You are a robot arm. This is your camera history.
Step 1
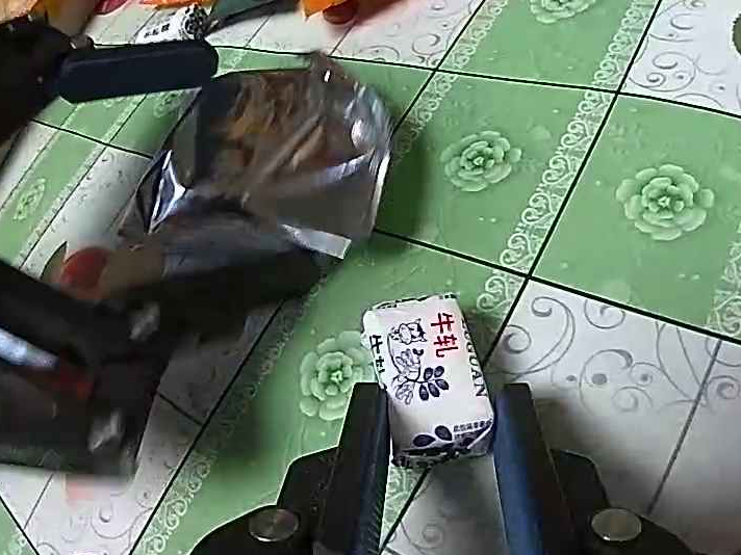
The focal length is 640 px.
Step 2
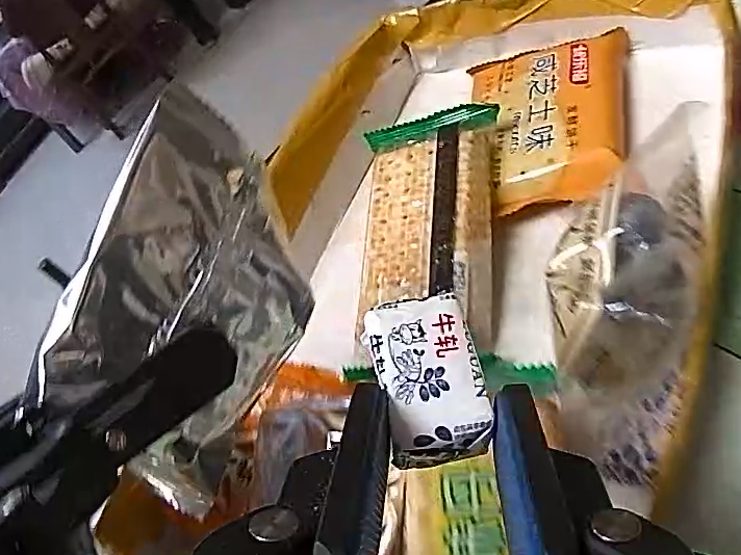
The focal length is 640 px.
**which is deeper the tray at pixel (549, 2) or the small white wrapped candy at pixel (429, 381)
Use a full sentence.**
Between the tray at pixel (549, 2) and the small white wrapped candy at pixel (429, 381), the one lying at greater depth is the tray.

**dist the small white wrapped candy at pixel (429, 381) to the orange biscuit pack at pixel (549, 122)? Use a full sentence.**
The 3D distance between the small white wrapped candy at pixel (429, 381) and the orange biscuit pack at pixel (549, 122) comes to 165 millimeters.

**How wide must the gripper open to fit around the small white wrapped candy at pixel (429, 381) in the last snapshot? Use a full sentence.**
To fit around the small white wrapped candy at pixel (429, 381) in the last snapshot, the fingers should spread 19 millimeters.

